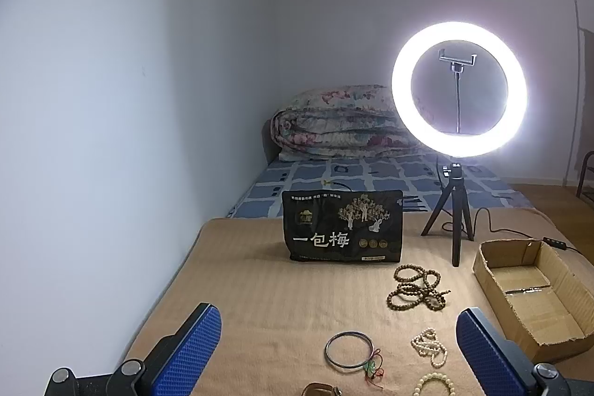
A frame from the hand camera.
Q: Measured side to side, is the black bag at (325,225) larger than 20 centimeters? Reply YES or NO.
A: NO.
